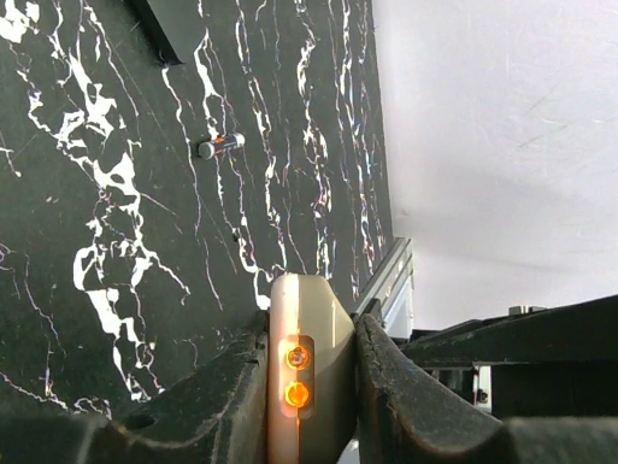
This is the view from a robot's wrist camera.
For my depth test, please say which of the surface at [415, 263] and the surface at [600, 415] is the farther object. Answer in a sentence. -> The surface at [415, 263] is further.
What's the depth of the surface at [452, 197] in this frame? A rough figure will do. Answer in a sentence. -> It's about 31 inches away.
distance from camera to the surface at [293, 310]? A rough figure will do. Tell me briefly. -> Approximately 5 inches.
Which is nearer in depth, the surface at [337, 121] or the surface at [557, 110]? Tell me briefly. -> The surface at [337, 121], it seems.
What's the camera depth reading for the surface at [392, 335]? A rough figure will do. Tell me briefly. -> Close to 30 inches.
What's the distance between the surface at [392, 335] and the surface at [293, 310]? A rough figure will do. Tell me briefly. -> Around 27 inches, point to point.
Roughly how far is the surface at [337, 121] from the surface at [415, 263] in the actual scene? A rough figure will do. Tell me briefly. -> Approximately 14 inches.
